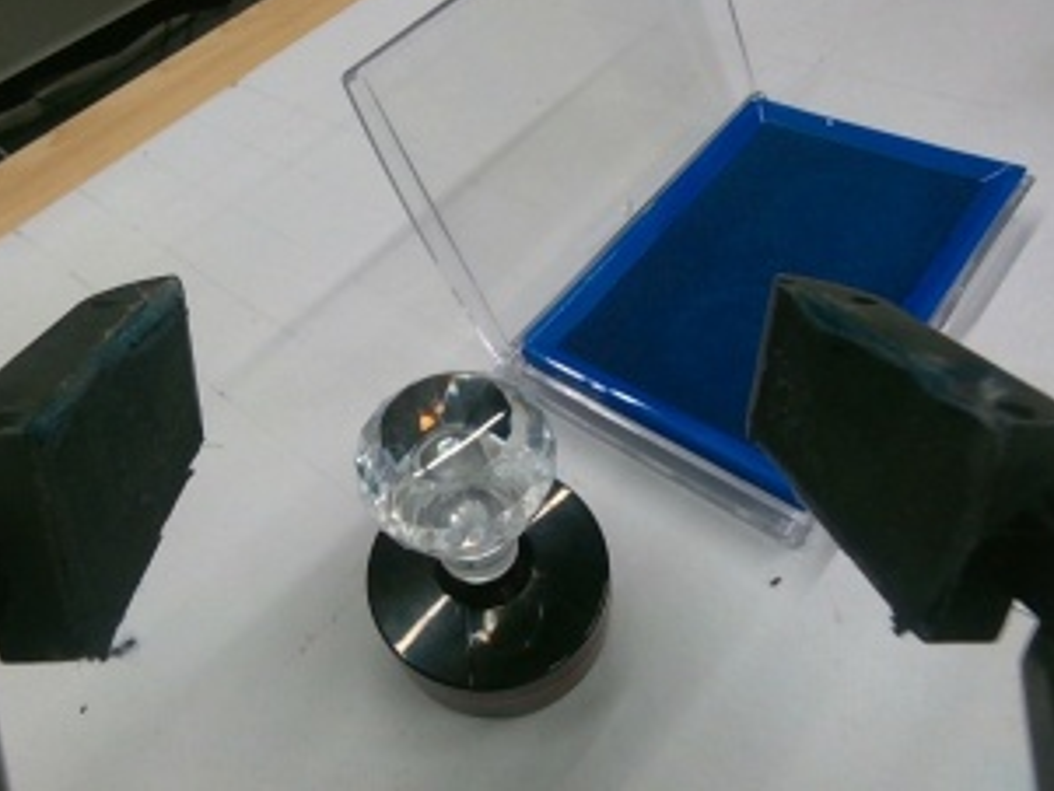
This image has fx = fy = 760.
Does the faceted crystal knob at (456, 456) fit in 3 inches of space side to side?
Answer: yes
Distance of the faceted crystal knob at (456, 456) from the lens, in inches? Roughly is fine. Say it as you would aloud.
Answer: five inches
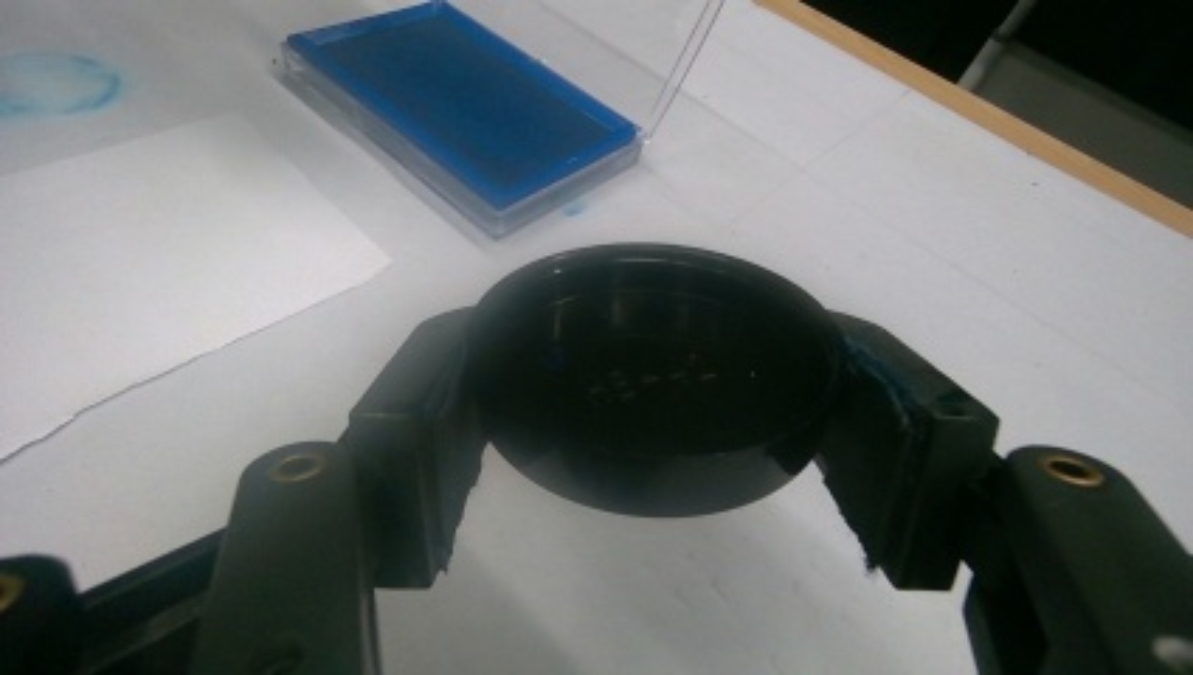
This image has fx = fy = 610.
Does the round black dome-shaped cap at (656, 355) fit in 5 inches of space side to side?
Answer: yes
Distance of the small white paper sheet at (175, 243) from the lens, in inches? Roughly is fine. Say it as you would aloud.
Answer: eight inches
